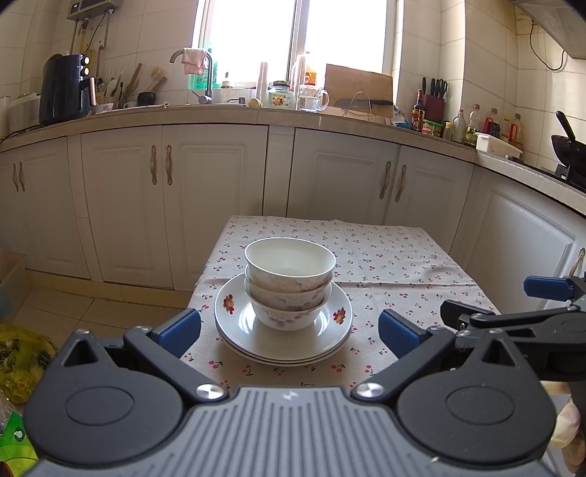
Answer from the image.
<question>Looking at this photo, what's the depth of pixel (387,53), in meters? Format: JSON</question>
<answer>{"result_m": 1.192}</answer>
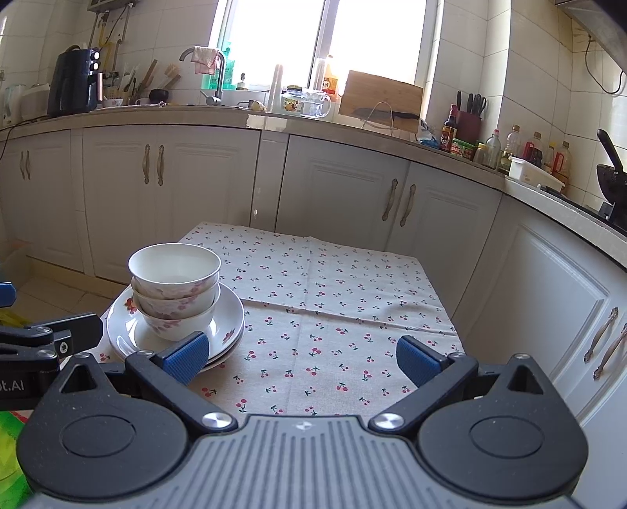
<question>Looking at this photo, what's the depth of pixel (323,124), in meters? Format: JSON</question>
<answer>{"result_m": 0.757}</answer>
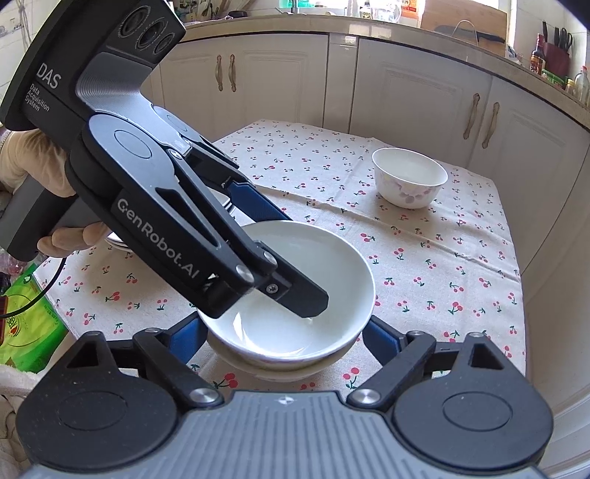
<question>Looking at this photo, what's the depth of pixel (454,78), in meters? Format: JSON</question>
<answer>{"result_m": 0.516}</answer>
